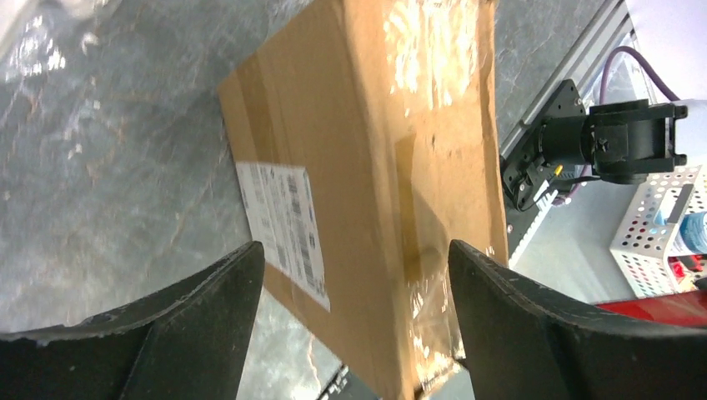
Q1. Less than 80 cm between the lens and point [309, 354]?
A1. yes

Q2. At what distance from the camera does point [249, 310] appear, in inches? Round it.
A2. 5 in

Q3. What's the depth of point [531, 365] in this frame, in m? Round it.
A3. 0.08 m

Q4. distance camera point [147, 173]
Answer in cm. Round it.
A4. 26 cm

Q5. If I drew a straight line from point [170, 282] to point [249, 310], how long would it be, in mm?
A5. 181 mm

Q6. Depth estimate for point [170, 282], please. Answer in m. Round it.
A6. 0.27 m

